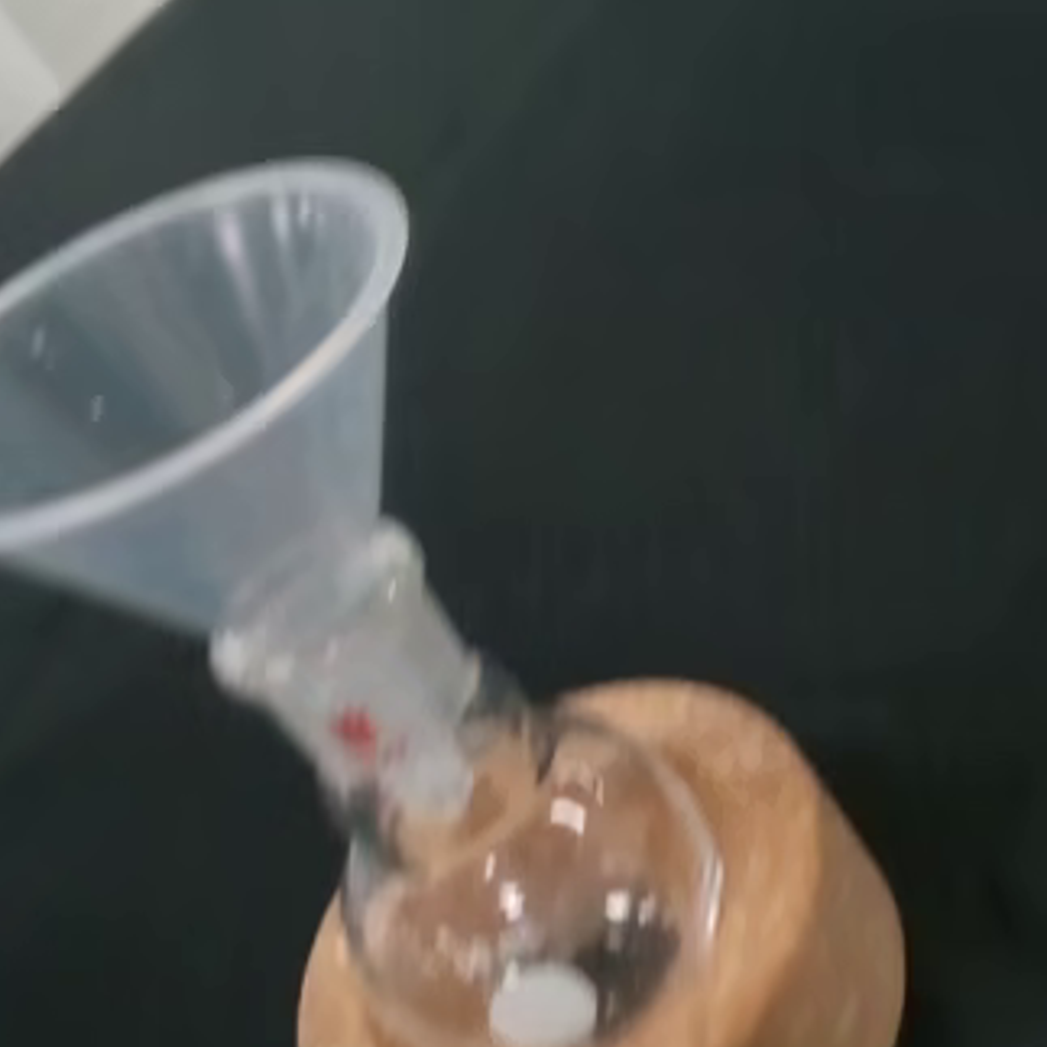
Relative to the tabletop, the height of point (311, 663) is 3.6 inches.
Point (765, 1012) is 1.2 inches above the tabletop.
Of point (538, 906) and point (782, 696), point (538, 906) is higher.
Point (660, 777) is 1.6 inches above the tabletop.
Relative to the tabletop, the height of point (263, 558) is 4.3 inches.
